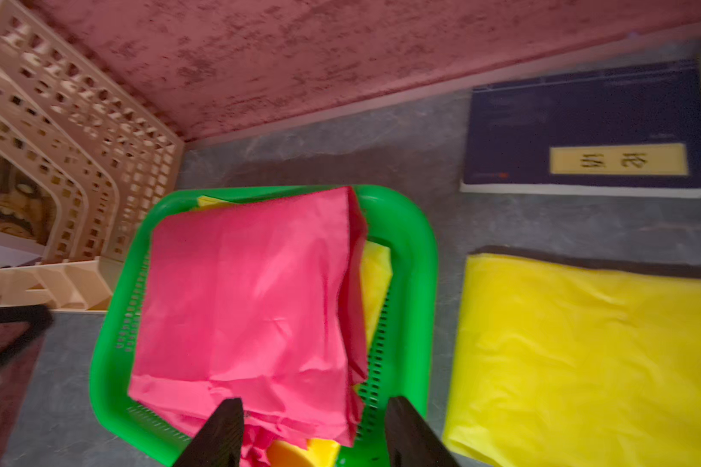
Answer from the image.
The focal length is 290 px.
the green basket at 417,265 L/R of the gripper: right
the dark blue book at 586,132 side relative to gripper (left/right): right
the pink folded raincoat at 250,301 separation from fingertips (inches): 7
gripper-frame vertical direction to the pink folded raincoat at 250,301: down
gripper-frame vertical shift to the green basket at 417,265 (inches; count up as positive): -1
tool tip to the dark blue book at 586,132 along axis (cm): 25
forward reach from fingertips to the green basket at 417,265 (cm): 15
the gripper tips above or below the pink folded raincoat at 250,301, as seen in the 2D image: below
